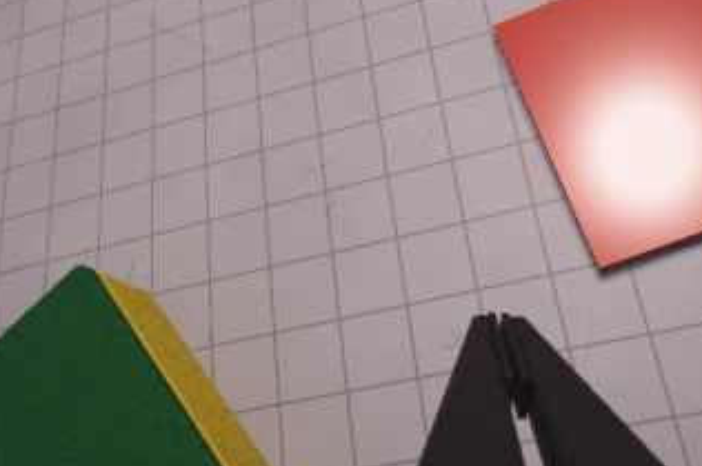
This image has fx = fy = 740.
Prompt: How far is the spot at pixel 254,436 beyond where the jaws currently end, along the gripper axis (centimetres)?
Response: Looks like 5.3 cm.

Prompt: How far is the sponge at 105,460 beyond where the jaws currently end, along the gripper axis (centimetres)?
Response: Looks like 2.5 cm.

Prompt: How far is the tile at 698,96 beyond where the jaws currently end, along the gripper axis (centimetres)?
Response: Looks like 7.8 cm.

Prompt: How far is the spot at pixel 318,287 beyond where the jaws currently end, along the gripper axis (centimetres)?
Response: Looks like 7.7 cm.

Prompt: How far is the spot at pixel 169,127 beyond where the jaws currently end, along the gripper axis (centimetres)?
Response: Looks like 13.2 cm.

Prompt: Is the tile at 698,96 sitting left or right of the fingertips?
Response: Right, I think.

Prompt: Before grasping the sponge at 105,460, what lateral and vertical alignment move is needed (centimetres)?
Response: You'd go 9.6 cm to the left and 5.1 cm down.

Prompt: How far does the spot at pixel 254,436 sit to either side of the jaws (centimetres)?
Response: It's 6.3 cm to the left.

